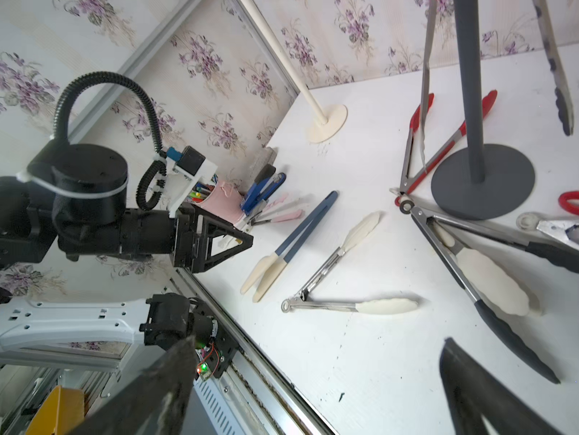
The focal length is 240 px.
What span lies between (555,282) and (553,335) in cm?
5.8

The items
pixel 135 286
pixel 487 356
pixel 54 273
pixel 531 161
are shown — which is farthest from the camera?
pixel 135 286

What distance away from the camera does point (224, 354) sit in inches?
20.34

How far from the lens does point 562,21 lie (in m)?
0.402

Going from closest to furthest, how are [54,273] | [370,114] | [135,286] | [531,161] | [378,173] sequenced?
[531,161] → [378,173] → [370,114] → [54,273] → [135,286]

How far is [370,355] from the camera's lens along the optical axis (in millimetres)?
352

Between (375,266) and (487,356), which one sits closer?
(487,356)

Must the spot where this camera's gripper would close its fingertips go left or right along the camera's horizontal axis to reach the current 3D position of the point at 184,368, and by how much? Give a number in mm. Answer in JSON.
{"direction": "left", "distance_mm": 49}

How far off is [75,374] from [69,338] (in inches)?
22.54

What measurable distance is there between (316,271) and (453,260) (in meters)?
0.239

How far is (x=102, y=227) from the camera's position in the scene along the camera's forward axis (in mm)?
303

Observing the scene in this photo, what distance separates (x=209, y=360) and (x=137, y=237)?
33.0cm

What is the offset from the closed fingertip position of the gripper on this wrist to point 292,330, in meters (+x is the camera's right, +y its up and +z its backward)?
(-0.001, -0.144, -0.359)

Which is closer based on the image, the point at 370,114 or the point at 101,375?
the point at 370,114

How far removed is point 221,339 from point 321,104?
67.7 centimetres

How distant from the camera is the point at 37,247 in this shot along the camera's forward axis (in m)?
0.296

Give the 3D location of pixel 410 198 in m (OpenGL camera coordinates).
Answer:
(0.225, 0.033, -0.431)

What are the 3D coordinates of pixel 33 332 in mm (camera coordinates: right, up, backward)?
(-382, -161, -409)

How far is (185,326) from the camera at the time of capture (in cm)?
49.0

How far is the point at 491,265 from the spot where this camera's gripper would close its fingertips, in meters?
0.297

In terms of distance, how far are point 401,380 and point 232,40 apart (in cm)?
92.0

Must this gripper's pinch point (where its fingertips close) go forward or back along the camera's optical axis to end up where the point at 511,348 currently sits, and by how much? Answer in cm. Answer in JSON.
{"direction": "forward", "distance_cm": 15.4}

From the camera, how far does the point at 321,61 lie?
2.599 ft

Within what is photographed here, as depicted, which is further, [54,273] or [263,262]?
[54,273]

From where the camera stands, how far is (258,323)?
0.513m

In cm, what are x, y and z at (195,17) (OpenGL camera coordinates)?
(-26.0, 52.5, -71.2)

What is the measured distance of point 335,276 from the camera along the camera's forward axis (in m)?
0.451
